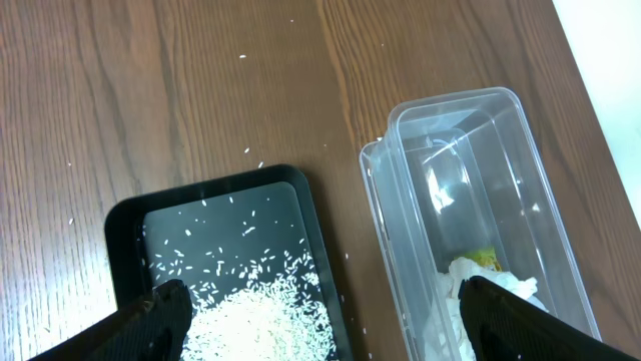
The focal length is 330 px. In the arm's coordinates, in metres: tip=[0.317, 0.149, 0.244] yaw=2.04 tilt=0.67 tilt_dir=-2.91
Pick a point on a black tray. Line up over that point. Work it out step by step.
Black tray: at (150, 220)
Where the gripper would land: (275, 258)
Error right in the image ≈ -0.126 m
Error up in the image ≈ 0.037 m
Image right, in the arm's axes = (cos(yaw), sin(yaw)) = (cos(2.04), sin(2.04)) = (-0.452, 0.892)
Image up, in the arm's axes = (-sin(yaw), cos(yaw)) = (-0.892, -0.452)
Move = error right * image right + error up * image up = -0.126 * (-0.452, 0.892) + 0.037 * (-0.892, -0.452) = (0.024, -0.129) m
Target = tip + move = (0.317, 0.149) + (0.024, -0.129) = (0.341, 0.020) m
Distance to move = sqrt(0.024^2 + (-0.129)^2) = 0.131 m
Lined up to begin with (within 0.02 m)? 0.131 >= 0.02, so no
